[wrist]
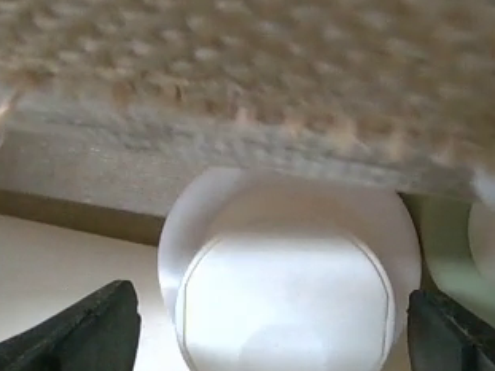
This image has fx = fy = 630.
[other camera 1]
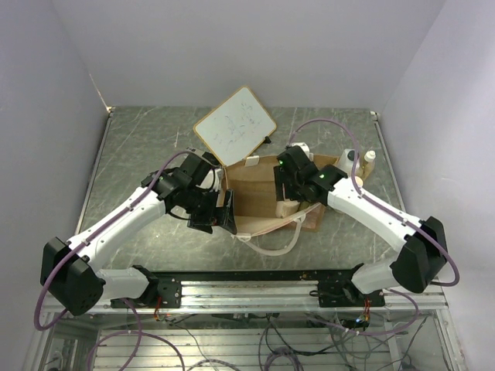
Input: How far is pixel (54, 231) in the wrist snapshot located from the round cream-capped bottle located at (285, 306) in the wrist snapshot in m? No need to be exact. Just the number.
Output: 0.19
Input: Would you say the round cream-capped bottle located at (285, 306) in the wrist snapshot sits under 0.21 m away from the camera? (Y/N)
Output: Y.
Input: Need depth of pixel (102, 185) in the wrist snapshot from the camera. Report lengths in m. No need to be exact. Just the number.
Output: 0.29
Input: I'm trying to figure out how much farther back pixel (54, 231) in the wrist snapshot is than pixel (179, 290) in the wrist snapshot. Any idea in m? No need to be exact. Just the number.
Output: 0.16
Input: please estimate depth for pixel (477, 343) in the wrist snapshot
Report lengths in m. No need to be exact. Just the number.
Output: 0.10
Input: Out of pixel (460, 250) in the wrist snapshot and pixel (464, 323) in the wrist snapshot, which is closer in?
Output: pixel (464, 323) in the wrist snapshot
